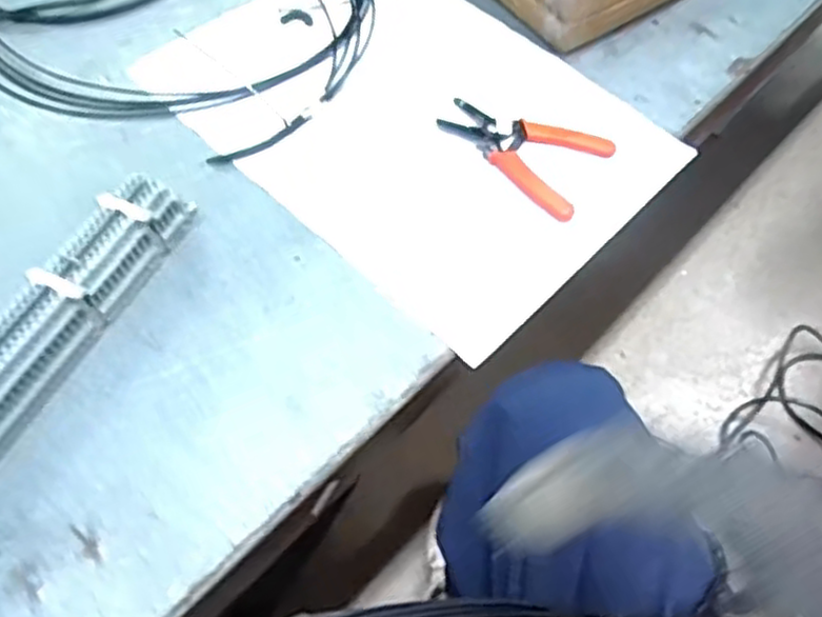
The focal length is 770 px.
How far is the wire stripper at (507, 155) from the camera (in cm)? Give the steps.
Edge pixels: (436, 120), (574, 213)
Real span ≈ 14.5 cm
Apparent span = √((574 - 436)² + (213 - 120)²) = 166 px
Distance = focal length · real span / apparent span = 770 · 14.5 / 166 = 67.3 cm
